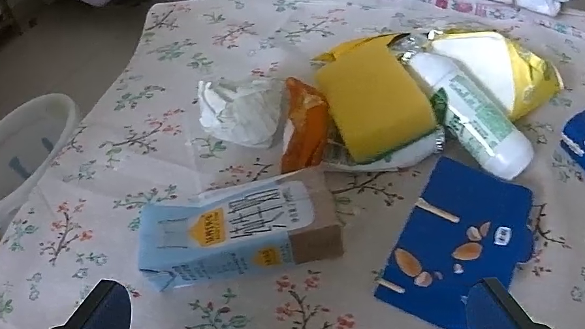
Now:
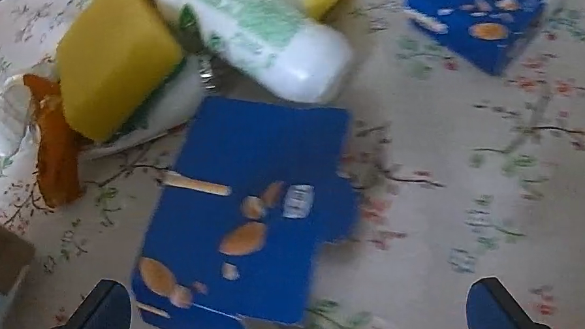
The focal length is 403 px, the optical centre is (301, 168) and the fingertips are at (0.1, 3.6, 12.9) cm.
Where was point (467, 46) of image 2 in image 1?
out of view
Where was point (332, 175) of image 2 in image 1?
[523, 226]
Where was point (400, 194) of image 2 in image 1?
[548, 247]
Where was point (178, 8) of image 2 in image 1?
[434, 88]
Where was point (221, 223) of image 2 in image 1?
[453, 238]
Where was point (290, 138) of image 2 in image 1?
[498, 198]
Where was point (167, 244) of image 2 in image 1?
[416, 243]
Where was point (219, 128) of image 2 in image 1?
[450, 179]
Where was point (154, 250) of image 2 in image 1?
[406, 245]
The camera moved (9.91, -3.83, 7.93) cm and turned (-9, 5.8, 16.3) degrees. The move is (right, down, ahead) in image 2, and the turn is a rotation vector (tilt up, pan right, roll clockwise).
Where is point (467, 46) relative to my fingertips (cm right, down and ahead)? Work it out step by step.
In image 1: out of view, so can't triangulate
Estimated depth ≈ 17.5 cm
Right of the camera ≈ 7.9 cm
Down from the camera ≈ -5.8 cm
Offset = (right, down, depth) - fingertips = (7.9, -5.8, 17.5) - (0.1, 3.6, 12.9) = (7.8, -9.4, 4.6) cm
If I closed now, would that point be between the fingertips? no
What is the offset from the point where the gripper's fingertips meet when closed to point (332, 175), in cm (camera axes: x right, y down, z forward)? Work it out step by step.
In image 1: (523, 226)
Lens distortion: too large to triangulate
Estimated depth ≈ 14.8 cm
Right of the camera = (x - centre x) · depth / focal length = (332 - 301) · 14.8 / 403 = 1.1 cm
Down from the camera = (y - centre y) · depth / focal length = (175 - 168) · 14.8 / 403 = 0.3 cm
Offset = (right, down, depth) - fingertips = (1.1, 0.3, 14.8) - (0.1, 3.6, 12.9) = (1.0, -3.3, 1.9) cm
If I closed now, would that point be between the fingertips? no
